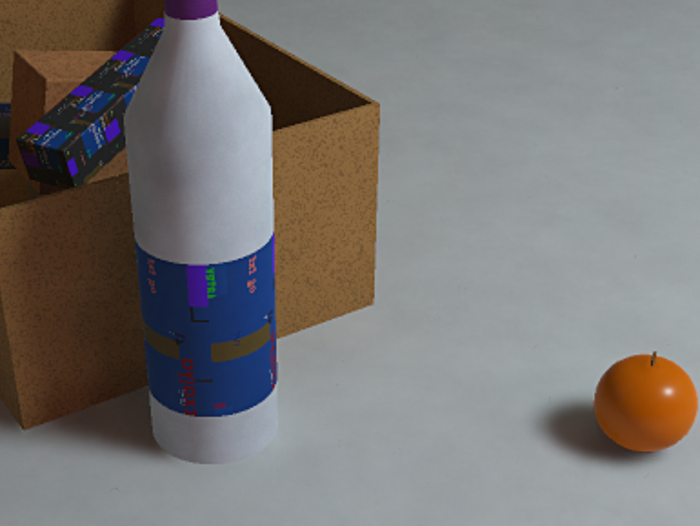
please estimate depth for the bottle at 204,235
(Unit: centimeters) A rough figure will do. 75
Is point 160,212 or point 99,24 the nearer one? point 160,212
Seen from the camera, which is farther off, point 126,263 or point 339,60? point 339,60
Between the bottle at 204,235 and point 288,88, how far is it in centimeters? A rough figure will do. 30
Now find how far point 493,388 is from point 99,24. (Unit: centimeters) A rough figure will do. 55
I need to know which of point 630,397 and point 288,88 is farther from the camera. point 288,88
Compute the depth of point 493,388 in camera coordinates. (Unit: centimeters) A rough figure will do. 91
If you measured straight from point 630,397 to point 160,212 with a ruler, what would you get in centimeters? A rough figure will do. 32
